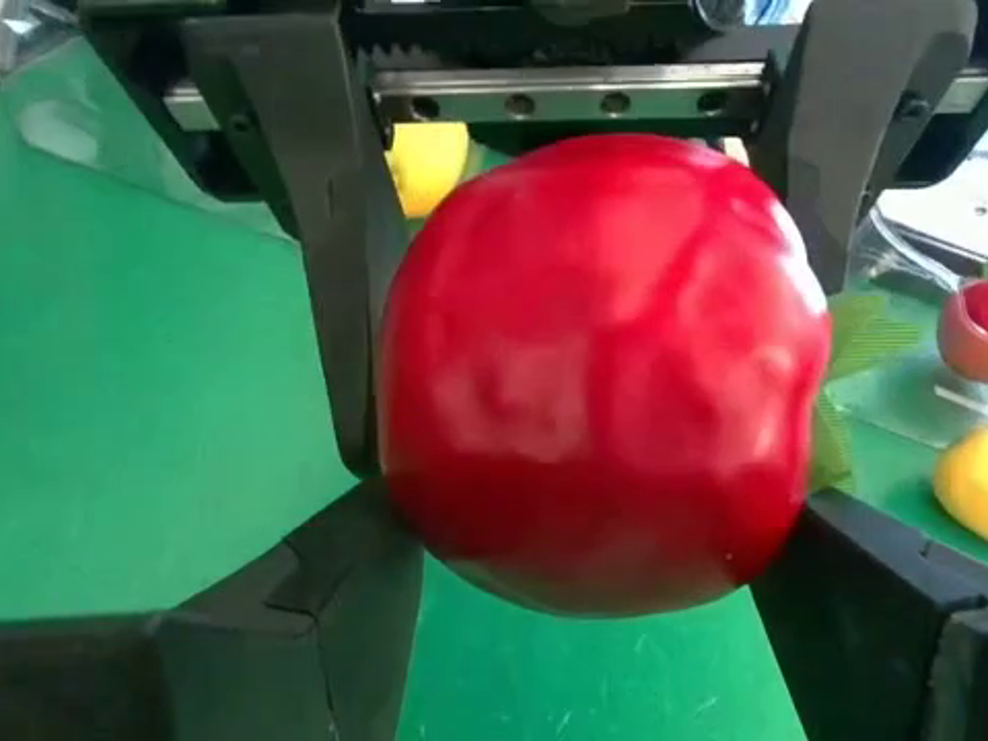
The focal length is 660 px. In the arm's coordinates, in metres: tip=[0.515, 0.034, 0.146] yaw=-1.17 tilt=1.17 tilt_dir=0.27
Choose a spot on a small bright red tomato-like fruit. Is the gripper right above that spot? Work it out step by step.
Small bright red tomato-like fruit: at (608, 318)
Spot straight below the gripper: (603, 481)
Offset right in the image ≈ -0.015 m
Offset up in the image ≈ -0.009 m (as if seen from straight overhead; perspective puts the point's pixel above the landing spot)
Image right, in the arm's axes = (cos(yaw), sin(yaw)) = (cos(-1.17), sin(-1.17)) = (0.390, -0.921)
Image up, in the arm's axes = (-sin(yaw), cos(yaw)) = (0.921, 0.390)
Move = offset right × image right + offset up × image up = -0.015 × (0.390, -0.921) + (-0.009) × (0.921, 0.390) = (-0.014, 0.010) m
New position = tip + move = (0.515, 0.034) + (-0.014, 0.010) = (0.501, 0.044) m
Distance to move = √((-0.014)² + 0.010²) = 0.017 m
Lined up (within 0.02 m)? 0.017 < 0.02, so yes
